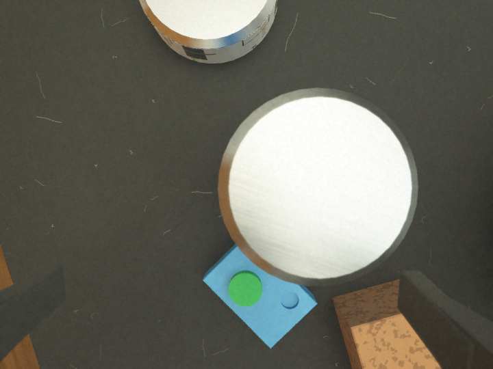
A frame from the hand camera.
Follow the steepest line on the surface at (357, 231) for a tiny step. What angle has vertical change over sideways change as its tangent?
0 deg
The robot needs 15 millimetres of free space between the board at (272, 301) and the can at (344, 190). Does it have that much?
No
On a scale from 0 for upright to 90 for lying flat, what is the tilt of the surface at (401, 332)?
90 deg
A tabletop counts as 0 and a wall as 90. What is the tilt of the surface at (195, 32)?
0 deg
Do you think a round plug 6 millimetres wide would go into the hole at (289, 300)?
Yes
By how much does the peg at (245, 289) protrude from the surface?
6 millimetres
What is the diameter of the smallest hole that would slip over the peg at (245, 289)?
21 millimetres
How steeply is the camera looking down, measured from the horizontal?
88 deg
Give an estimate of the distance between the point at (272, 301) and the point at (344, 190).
131 millimetres
